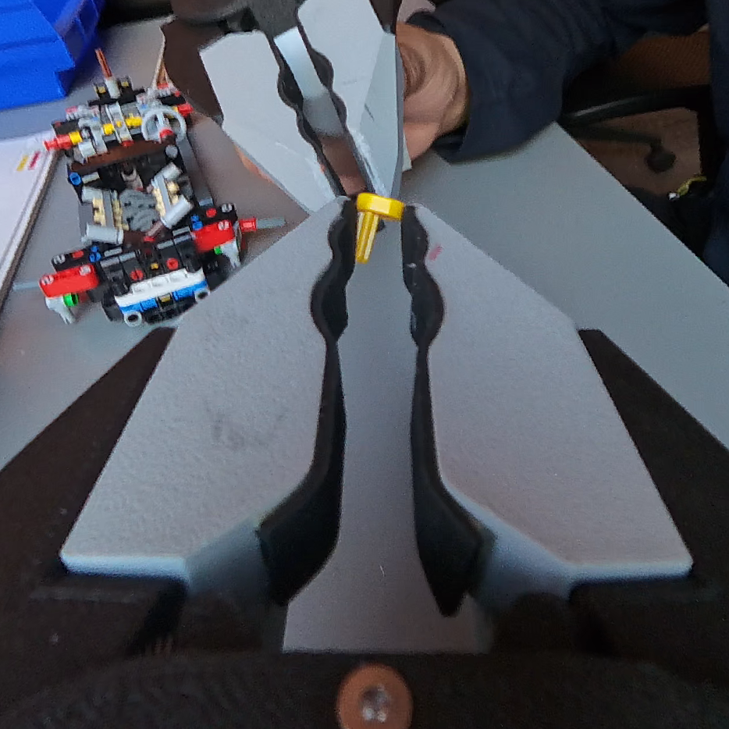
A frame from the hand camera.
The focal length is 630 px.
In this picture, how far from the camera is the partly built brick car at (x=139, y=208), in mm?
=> 307 mm
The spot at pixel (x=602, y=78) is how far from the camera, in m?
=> 0.442 m
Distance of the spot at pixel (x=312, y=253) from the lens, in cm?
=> 11.0 cm
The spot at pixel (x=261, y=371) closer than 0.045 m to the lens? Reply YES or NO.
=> NO
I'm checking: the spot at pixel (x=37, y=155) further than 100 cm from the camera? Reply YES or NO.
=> NO
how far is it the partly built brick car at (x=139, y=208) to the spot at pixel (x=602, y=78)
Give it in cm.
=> 35.3 cm
